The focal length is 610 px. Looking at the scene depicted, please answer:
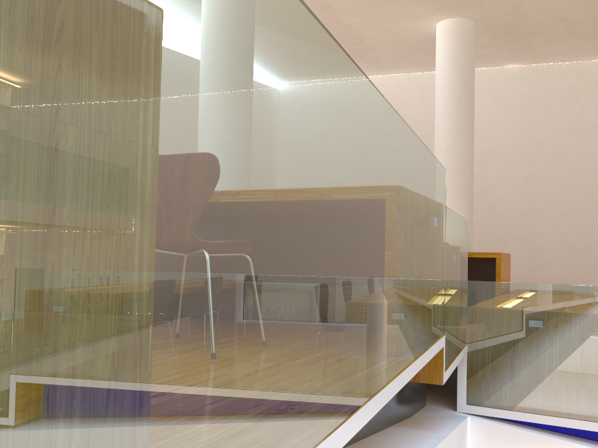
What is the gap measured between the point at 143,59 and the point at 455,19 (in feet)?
22.0

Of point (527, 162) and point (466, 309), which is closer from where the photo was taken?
point (466, 309)

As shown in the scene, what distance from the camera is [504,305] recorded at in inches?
146

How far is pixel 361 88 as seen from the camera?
139cm

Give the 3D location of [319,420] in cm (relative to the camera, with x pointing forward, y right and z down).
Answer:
(111, 4, 36)

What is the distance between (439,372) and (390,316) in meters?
1.22

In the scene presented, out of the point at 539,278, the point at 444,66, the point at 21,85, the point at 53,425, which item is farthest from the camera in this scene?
the point at 539,278

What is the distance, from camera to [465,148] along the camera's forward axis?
6.64m

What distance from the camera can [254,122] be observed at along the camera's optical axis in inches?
33.2

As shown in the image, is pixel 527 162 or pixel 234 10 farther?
pixel 527 162

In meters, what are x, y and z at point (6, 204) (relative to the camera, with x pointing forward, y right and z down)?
(0.44, -0.21, -0.01)

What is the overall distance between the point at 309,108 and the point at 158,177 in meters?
0.49

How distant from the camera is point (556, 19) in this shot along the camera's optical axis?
21.8 feet

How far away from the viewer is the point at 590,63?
7.72 m

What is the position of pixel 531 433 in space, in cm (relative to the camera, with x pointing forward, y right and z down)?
(355, 135, 123)

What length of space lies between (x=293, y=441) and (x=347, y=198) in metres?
0.52

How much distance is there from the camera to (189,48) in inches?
26.9

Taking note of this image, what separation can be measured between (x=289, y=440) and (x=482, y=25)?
6771 mm

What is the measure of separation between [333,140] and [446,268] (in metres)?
1.85

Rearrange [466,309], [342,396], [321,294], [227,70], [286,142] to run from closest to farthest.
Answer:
[227,70] < [286,142] < [321,294] < [342,396] < [466,309]

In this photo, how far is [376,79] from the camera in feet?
29.2

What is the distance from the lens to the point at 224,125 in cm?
76

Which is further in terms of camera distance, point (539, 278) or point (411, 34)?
point (539, 278)
